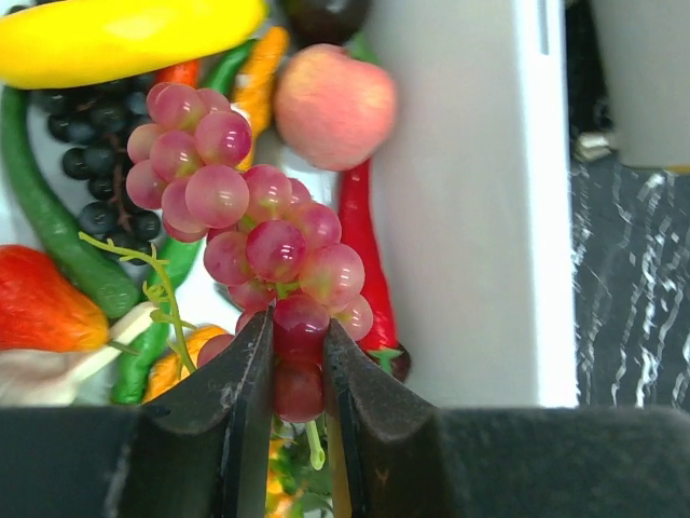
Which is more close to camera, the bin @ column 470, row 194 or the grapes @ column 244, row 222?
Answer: The grapes is in front.
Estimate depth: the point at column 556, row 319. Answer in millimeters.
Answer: About 236 mm from the camera.
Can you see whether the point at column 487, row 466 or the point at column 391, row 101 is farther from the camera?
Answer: The point at column 391, row 101 is the more distant one.
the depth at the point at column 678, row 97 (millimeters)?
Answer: It's roughly 302 mm from the lens.
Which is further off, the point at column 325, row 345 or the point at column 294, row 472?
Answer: The point at column 294, row 472, I'd say.
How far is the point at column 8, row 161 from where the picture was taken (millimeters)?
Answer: About 235 mm from the camera.
